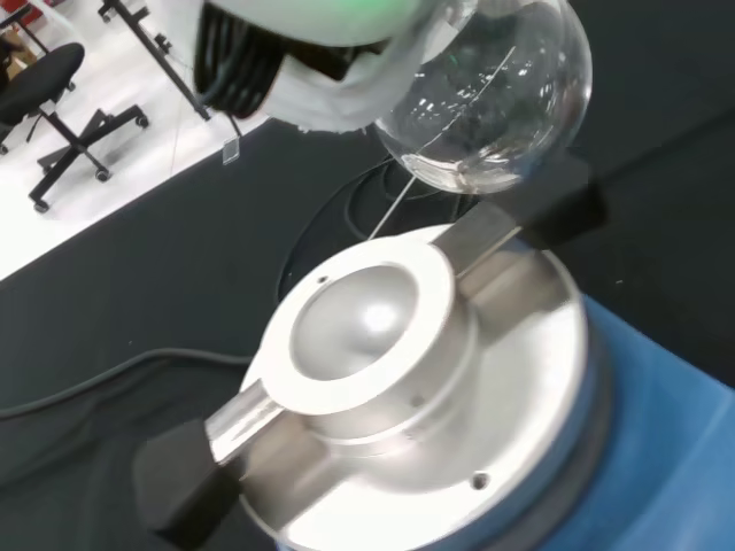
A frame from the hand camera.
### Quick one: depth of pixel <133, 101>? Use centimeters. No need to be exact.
About 354 cm.

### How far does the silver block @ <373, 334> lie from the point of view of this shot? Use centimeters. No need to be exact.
About 25 cm.

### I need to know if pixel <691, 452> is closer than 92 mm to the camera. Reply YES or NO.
NO.

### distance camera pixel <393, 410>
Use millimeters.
About 217 mm.

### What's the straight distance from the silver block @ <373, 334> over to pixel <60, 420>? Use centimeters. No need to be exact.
About 37 cm.

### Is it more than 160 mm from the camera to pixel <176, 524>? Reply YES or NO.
YES.

